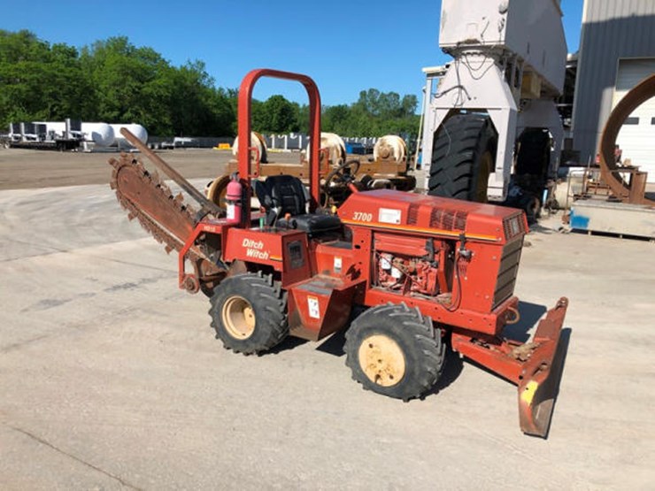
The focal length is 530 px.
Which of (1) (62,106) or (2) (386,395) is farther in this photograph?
(1) (62,106)

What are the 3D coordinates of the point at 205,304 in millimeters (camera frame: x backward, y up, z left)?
(-5789, -650, 1334)

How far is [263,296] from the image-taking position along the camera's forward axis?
4234 millimetres

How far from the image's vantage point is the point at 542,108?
13.4 metres

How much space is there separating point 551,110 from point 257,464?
13.0 metres

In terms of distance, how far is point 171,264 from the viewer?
25.1 ft

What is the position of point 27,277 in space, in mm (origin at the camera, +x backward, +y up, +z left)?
(-6707, -405, 3805)

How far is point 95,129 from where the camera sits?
38719mm

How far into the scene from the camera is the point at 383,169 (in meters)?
10.7

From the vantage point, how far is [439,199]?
14.6 feet

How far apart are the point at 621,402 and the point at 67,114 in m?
58.9

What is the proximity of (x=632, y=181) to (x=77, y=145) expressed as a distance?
37.6 m

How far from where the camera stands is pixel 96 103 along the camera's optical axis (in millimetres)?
57031

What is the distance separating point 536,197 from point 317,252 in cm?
947

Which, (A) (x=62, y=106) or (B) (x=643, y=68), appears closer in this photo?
(B) (x=643, y=68)

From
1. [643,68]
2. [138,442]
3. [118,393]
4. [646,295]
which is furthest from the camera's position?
[643,68]

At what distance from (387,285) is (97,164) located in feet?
84.3

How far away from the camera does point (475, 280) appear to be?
3840mm

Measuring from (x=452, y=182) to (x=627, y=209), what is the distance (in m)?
5.34

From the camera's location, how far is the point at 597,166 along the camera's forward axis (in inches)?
648

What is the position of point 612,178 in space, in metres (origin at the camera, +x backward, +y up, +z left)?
(-12.00, 1.53, -6.47)

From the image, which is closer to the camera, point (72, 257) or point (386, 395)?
point (386, 395)

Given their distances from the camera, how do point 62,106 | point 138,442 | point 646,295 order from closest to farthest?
point 138,442, point 646,295, point 62,106
